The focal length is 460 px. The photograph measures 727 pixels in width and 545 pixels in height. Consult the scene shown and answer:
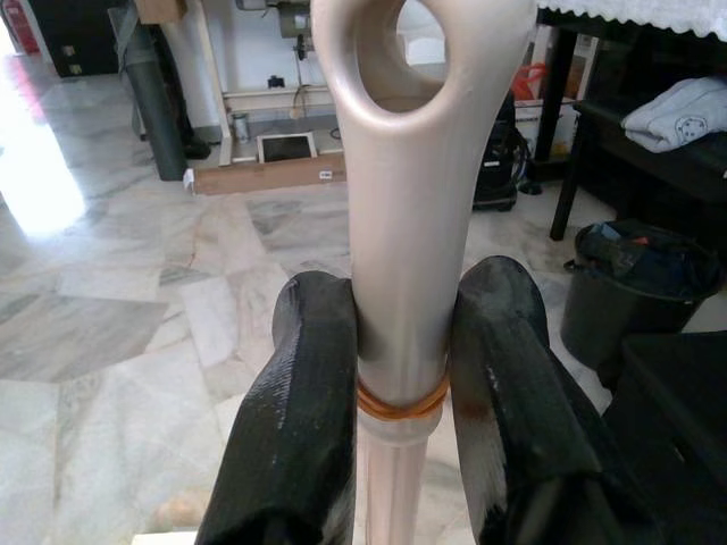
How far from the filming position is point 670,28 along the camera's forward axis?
1.083m

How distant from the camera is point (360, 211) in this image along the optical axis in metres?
0.076

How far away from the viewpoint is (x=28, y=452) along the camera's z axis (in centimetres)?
93.9

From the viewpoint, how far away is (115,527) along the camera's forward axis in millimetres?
823

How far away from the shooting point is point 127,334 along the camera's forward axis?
120.3 cm

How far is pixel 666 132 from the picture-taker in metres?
1.015

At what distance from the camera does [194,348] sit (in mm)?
1163

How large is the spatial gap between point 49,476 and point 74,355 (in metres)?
0.328

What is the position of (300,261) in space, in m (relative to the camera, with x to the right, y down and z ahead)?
(-0.210, -0.029, 1.459)

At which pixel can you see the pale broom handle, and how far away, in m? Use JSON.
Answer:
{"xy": [409, 204], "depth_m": 0.070}

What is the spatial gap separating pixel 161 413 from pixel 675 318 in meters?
1.088

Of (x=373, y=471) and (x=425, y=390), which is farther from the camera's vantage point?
(x=373, y=471)

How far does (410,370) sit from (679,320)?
1052 mm

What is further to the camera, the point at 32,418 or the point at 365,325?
the point at 32,418

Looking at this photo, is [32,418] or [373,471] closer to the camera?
[373,471]

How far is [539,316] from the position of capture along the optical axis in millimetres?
92

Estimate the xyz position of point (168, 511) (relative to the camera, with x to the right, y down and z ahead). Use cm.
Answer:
(-36.2, 43.9, 84.4)

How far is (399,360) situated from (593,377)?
3.718ft
